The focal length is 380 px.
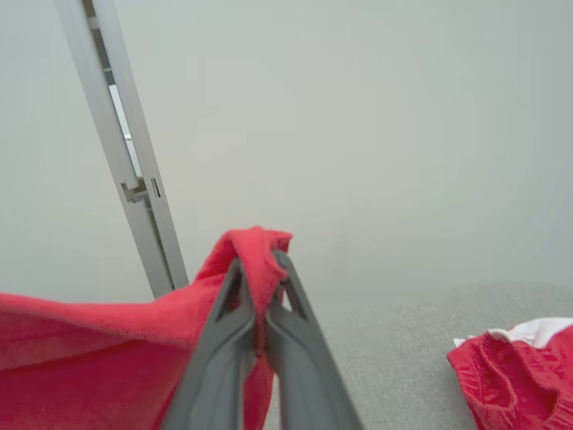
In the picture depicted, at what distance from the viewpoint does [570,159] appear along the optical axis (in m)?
0.70

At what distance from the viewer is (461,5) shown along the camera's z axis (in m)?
0.60

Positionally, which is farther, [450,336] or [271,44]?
[271,44]

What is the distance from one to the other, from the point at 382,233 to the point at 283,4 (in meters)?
0.41

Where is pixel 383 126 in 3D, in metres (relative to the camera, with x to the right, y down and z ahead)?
(0.158, -0.144, 0.652)

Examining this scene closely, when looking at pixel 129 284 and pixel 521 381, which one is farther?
pixel 129 284

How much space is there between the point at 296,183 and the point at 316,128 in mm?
96

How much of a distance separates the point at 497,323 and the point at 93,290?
0.65 metres

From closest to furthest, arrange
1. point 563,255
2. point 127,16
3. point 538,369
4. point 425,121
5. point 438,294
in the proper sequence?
point 538,369
point 438,294
point 127,16
point 425,121
point 563,255

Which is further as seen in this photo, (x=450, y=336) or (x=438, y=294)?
(x=438, y=294)

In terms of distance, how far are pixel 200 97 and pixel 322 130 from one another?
205 millimetres

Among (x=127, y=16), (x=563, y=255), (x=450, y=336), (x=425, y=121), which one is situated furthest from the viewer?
(x=563, y=255)

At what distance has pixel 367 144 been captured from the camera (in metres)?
0.66

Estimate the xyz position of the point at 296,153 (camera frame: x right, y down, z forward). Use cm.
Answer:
(1.7, -10.2, 65.1)

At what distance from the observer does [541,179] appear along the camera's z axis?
710 millimetres

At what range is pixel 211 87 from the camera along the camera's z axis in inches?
23.74

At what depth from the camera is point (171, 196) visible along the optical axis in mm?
653

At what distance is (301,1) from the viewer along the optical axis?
1.902 feet

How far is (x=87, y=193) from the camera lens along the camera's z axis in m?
0.63

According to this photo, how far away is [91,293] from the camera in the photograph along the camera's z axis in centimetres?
68.9

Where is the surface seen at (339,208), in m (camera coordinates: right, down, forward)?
(0.092, -0.010, 0.691)

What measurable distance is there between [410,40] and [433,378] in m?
0.50

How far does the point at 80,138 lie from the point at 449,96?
60.4 centimetres
